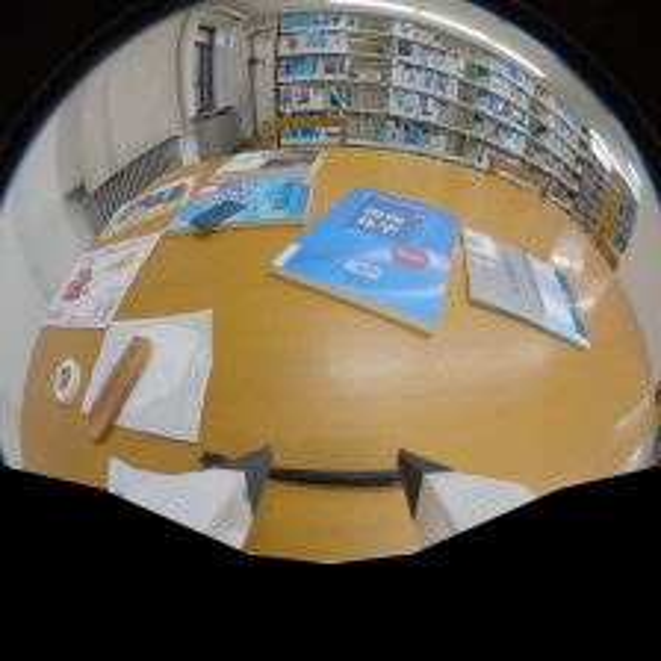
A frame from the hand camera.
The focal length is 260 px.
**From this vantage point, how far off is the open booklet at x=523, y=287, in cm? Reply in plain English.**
Along the camera's viewing axis, the open booklet at x=523, y=287 is 30.7 centimeters out.

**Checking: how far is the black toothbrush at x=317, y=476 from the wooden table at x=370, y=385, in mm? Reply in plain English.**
distance from the black toothbrush at x=317, y=476 to the wooden table at x=370, y=385 is roughly 95 millimeters

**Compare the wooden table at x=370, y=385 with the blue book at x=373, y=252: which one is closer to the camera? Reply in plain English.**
Of the wooden table at x=370, y=385 and the blue book at x=373, y=252, the shallower in depth is the wooden table.

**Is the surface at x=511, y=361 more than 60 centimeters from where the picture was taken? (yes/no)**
no

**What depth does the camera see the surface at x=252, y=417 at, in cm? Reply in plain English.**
Along the camera's viewing axis, the surface at x=252, y=417 is 20.7 centimeters out.

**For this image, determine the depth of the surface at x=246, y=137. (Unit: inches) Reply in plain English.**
From the lens, the surface at x=246, y=137 is about 124.9 inches away.

